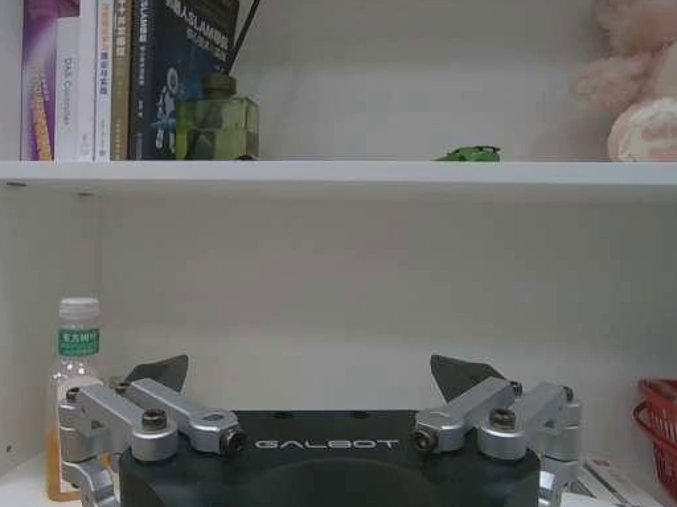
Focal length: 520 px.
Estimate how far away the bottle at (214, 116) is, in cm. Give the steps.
True size ≈ 9.5 cm
Opposite edges: (176, 116), (258, 116)
Apparent size = 258 - 176 = 82 px
Depth = focal length · true size / apparent size = 520 · 9.5 / 82 = 60.2 cm
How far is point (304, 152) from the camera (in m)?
0.71
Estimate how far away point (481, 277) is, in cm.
66.7
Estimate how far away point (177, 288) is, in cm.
73.9
